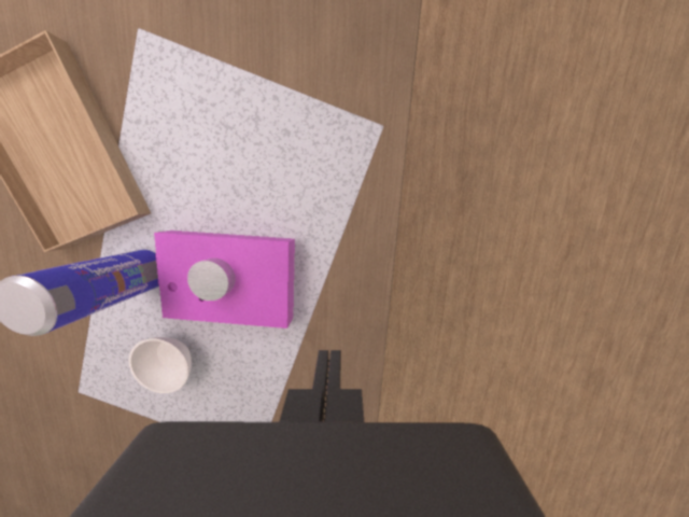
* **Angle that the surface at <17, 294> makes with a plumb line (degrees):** 90
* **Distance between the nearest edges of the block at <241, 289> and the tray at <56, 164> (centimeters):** 3
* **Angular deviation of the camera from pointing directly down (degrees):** 12
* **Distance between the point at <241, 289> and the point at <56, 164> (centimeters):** 28
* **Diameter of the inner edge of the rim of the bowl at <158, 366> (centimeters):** 7
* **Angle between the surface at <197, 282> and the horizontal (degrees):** 0
